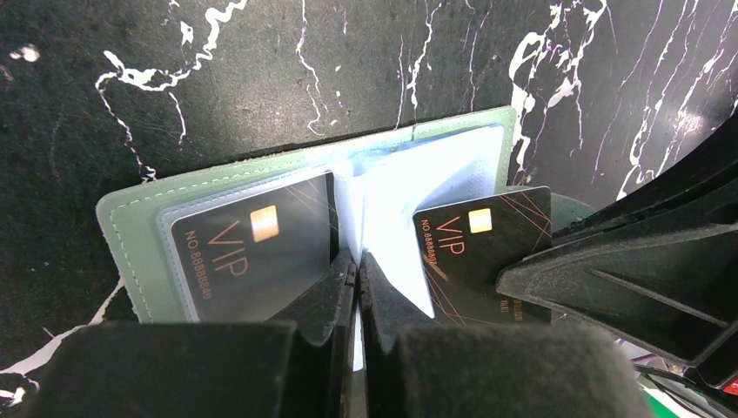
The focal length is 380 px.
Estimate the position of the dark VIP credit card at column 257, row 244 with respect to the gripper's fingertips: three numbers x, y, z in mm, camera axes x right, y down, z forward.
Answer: (-32, -7, -27)
